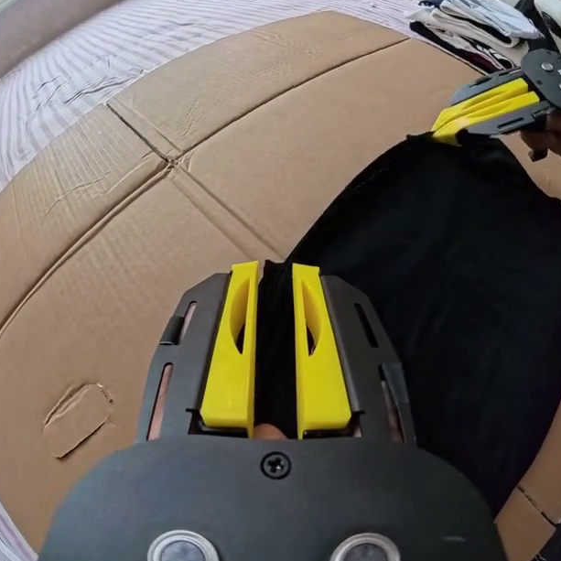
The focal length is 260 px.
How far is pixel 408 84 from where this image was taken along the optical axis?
357 millimetres

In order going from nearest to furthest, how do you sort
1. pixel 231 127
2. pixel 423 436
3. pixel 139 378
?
1. pixel 423 436
2. pixel 139 378
3. pixel 231 127

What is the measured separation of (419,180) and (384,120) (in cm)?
12.8

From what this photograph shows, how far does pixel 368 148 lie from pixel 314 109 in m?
0.105

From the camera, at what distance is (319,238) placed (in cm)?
25.4

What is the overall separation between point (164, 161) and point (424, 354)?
36.4cm

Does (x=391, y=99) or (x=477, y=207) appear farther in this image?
(x=391, y=99)

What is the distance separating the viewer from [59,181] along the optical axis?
11.48 inches

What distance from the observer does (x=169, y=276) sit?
24.3cm

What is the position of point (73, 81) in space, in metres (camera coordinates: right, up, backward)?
(-0.596, 0.567, -0.450)

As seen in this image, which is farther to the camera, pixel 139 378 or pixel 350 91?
pixel 350 91

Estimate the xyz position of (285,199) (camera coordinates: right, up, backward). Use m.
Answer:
(0.005, 0.088, -0.270)

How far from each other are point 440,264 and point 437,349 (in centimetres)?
8.4

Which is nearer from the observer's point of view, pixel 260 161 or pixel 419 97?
pixel 260 161

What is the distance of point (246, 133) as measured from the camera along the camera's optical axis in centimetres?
30.5

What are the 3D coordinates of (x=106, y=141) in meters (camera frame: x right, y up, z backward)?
(-0.275, 0.218, -0.314)

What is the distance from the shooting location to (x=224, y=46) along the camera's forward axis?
0.411m

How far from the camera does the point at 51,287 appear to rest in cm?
23.9

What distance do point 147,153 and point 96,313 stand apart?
0.727 ft

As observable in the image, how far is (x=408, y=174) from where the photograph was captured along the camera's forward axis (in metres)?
0.269

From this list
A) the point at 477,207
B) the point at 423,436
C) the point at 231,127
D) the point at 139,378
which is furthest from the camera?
the point at 231,127

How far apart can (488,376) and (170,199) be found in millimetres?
384

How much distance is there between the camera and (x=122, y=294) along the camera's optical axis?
0.237 meters
